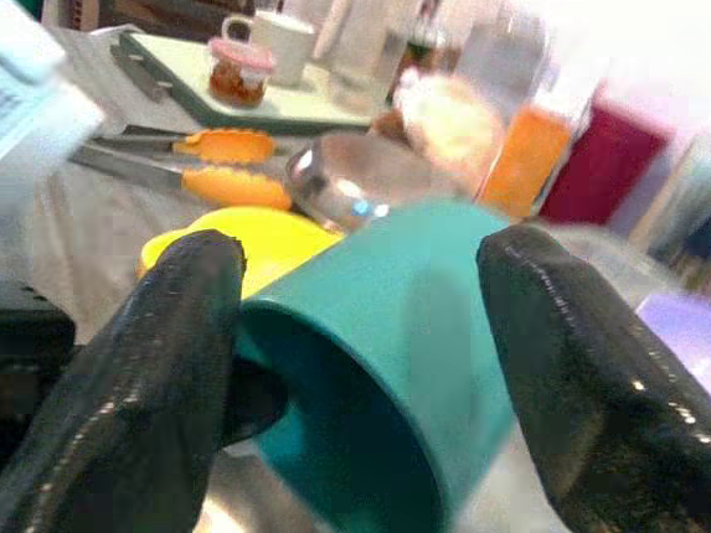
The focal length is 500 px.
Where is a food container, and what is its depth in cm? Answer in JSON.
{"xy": [242, 67], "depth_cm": 55.7}
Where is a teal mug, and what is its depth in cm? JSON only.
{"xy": [374, 334], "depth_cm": 10.8}
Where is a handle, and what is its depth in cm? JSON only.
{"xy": [236, 19], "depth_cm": 69.6}
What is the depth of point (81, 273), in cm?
29.4
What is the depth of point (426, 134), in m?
0.515
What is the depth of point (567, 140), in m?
0.438
